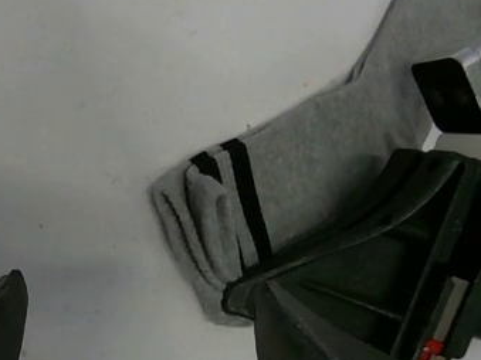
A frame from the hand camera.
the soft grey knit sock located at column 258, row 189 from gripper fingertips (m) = 0.128
